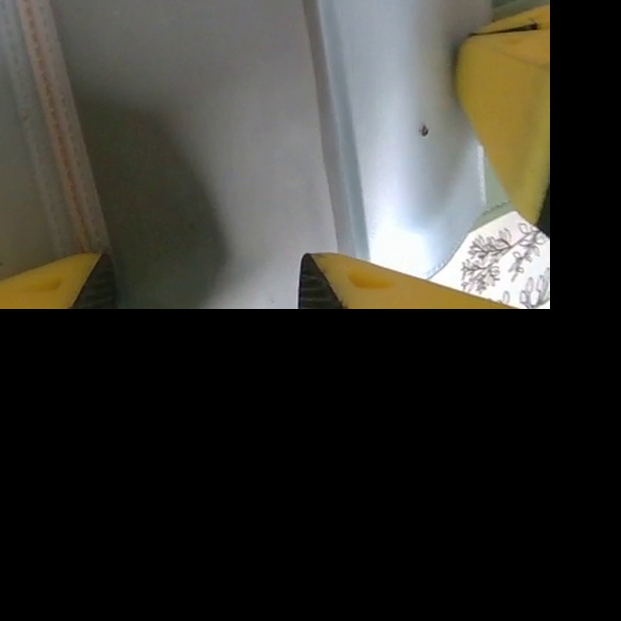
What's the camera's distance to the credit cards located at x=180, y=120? Around 10.4 centimetres.
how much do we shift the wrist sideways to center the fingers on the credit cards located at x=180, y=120 Left by 0.5 centimetres.
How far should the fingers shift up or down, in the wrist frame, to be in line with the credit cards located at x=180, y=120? Up by 1.9 centimetres.
